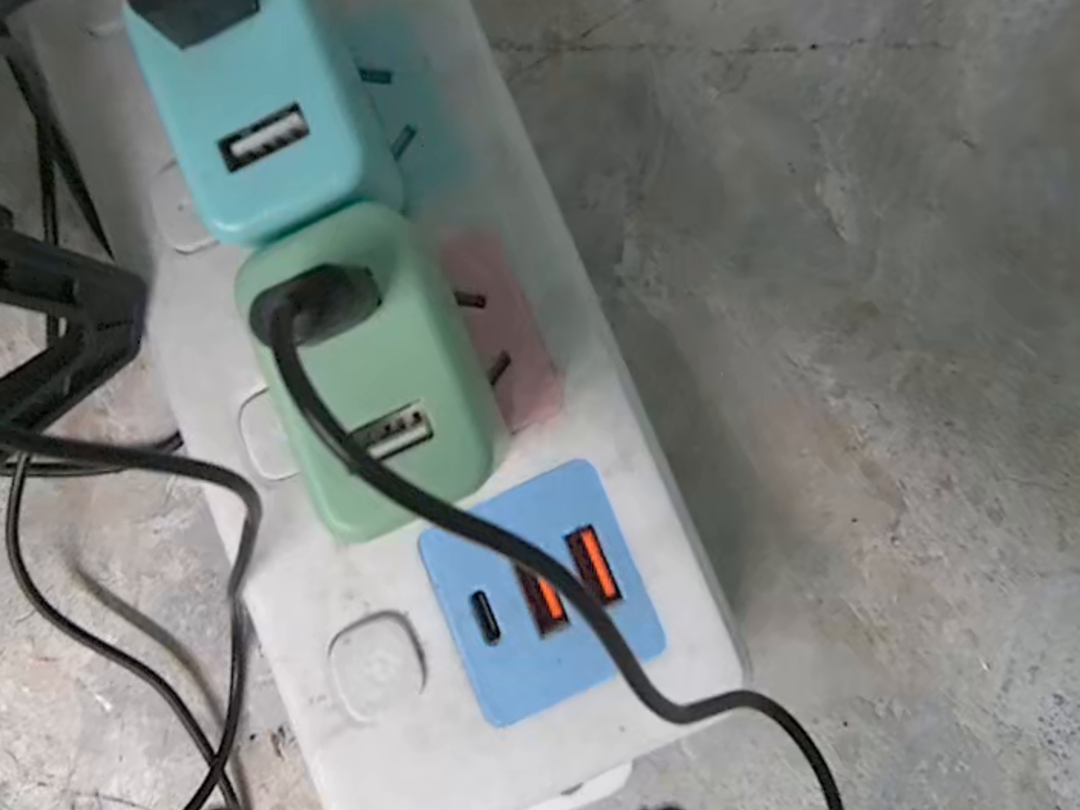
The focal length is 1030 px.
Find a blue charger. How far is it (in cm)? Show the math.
Pixel: (264, 111)
Endpoints: (163, 125), (345, 54)
Size in pixels = sqrt((345 - 163)^2 + (125 - 54)^2) = 195 px
Physical size ≈ 2.7 cm
Distance = focal length * physical size / size in pixels = 1030 * 2.7 / 195 = 14.3 cm
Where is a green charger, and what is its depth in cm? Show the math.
Pixel: (387, 353)
Endpoints: (313, 224), (416, 483)
Size in pixels = sqrt((416 - 313)^2 + (483 - 224)^2) = 279 px
Physical size ≈ 3.6 cm
Distance = focal length * physical size / size in pixels = 1030 * 3.6 / 279 = 13.3 cm
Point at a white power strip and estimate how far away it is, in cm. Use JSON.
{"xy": [418, 769], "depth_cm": 17.9}
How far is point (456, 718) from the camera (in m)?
0.179
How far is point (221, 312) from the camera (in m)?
0.186
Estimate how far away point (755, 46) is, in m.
0.214
